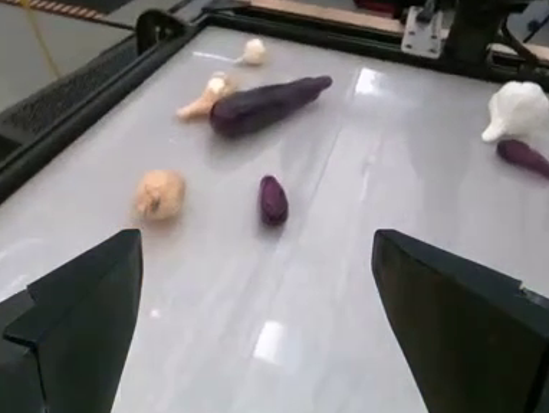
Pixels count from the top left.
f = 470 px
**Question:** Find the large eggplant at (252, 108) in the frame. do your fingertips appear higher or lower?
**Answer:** The fingertips are lower in the frame.

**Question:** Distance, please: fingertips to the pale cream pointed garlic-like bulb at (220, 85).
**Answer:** Estimated at 399mm.

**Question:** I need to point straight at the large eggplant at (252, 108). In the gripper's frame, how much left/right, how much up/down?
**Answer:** Shift 24mm right and 39mm down.

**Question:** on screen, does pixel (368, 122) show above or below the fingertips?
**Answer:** Pixel (368, 122) appears above the fingertips in the frame.

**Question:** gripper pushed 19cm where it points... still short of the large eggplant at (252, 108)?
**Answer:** yes

